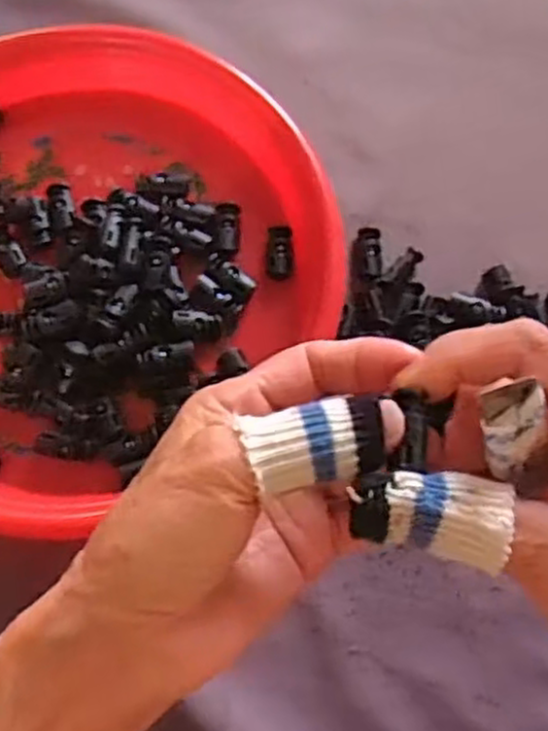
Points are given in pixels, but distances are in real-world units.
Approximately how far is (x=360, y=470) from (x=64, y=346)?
0.188 meters

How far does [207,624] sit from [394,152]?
285mm

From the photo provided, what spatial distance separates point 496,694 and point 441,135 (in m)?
0.287

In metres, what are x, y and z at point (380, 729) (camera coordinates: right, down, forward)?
(0.048, 0.164, 0.347)

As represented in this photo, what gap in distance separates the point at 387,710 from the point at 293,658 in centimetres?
4.9

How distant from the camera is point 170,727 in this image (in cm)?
32.4

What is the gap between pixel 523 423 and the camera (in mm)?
208

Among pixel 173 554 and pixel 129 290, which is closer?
pixel 173 554

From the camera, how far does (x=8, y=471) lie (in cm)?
36.1

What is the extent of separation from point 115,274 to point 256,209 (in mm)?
85

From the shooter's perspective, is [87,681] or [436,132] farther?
[436,132]

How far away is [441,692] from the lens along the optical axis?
0.353 metres

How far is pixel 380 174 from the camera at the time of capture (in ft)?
1.345

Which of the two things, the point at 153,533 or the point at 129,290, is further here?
the point at 129,290

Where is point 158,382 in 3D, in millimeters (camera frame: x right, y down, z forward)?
(-55, 8, 360)

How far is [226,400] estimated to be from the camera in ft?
0.815

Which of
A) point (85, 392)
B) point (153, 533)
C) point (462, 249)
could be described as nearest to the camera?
point (153, 533)

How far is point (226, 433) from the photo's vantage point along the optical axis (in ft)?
0.716

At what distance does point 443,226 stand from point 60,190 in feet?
0.670

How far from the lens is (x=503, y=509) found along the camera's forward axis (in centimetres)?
21.0

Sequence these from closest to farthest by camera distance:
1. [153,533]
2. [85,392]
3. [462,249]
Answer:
[153,533]
[85,392]
[462,249]

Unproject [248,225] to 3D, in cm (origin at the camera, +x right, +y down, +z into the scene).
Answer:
(-1.4, -7.5, 39.6)

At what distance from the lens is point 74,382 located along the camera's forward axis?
357 millimetres
